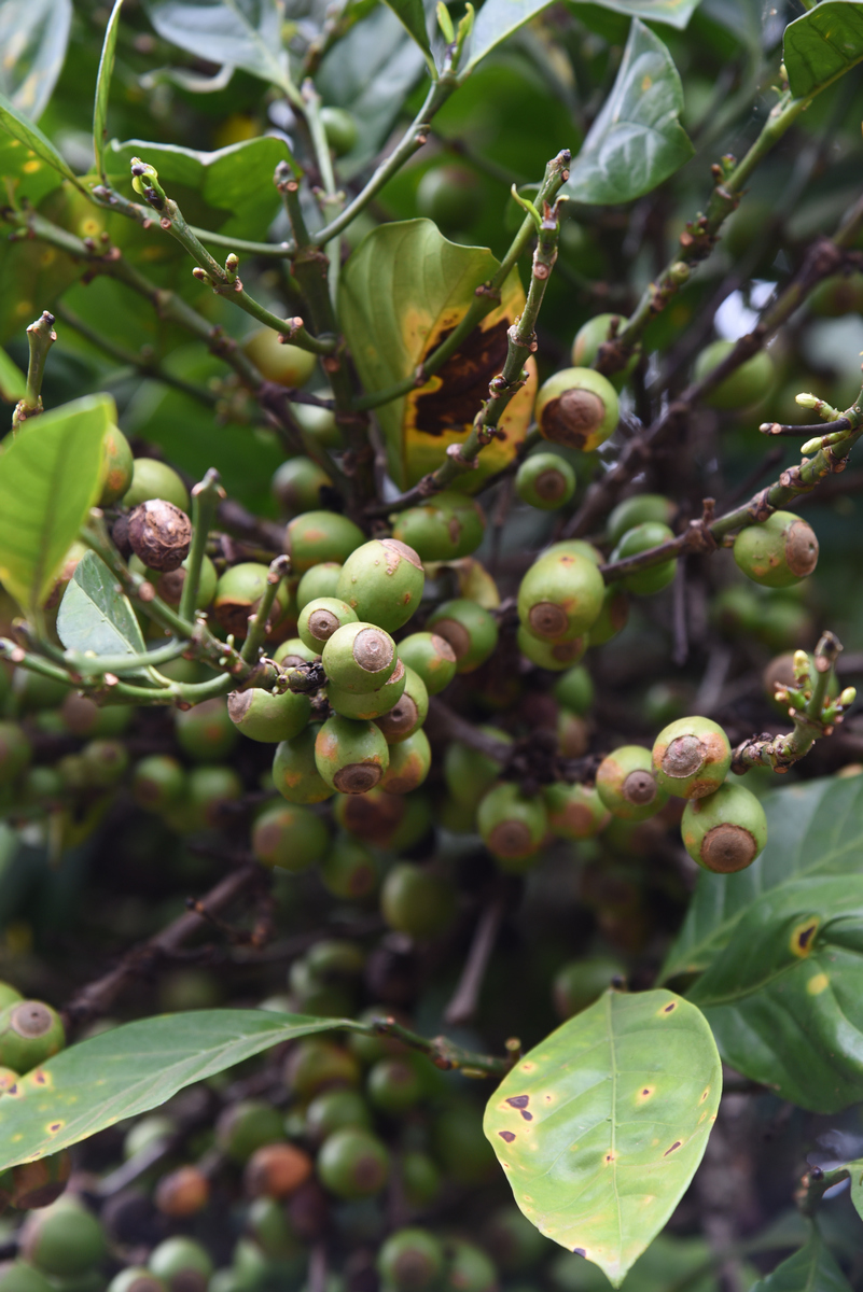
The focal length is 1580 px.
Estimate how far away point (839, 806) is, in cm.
37.9
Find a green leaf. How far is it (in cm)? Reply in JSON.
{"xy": [608, 1124], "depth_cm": 30.2}
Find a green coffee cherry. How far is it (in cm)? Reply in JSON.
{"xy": [383, 583], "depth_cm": 30.5}
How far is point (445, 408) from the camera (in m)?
0.354
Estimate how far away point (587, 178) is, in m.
0.375
